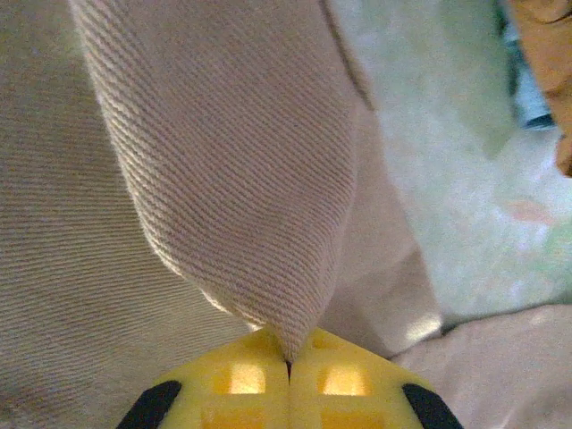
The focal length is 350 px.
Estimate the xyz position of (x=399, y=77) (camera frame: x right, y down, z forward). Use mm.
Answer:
(45, -54, 138)

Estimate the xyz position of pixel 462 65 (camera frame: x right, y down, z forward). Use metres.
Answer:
(0.078, -0.066, 0.154)

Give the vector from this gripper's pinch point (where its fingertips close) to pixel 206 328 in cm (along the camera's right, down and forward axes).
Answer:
(-3.0, 1.2, 3.4)

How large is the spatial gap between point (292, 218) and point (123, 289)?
57 mm

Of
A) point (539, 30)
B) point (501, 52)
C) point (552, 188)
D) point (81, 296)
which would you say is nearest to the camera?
point (81, 296)

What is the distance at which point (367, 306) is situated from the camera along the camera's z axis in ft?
0.579

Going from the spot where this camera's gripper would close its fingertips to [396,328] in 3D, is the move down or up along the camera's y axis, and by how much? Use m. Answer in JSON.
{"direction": "down", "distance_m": 0.035}

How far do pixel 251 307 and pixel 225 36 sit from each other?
68 millimetres

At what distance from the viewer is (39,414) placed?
0.336 ft

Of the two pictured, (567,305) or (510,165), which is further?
(567,305)

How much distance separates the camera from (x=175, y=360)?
0.125 m

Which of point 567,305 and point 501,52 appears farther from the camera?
point 567,305

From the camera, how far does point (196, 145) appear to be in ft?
0.266

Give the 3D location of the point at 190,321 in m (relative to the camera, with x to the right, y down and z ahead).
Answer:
(-0.034, 0.038, 0.124)

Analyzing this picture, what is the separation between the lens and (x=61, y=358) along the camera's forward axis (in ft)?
0.333

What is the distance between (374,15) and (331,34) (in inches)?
0.87

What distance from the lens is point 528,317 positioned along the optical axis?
305 mm

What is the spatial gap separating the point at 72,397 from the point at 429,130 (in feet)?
0.552

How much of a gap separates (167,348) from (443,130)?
14.9 centimetres

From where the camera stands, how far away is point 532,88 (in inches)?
6.49

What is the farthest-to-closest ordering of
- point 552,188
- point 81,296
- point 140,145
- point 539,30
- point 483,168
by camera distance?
point 552,188, point 483,168, point 539,30, point 81,296, point 140,145

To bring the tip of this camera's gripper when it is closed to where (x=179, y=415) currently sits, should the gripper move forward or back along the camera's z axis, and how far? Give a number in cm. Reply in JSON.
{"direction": "back", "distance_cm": 4.1}

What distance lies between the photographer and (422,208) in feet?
0.571

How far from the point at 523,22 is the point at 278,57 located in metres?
0.103

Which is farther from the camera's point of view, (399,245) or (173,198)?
(399,245)

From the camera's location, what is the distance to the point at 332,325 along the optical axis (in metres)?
0.166

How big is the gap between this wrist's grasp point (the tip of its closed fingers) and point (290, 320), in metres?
0.012
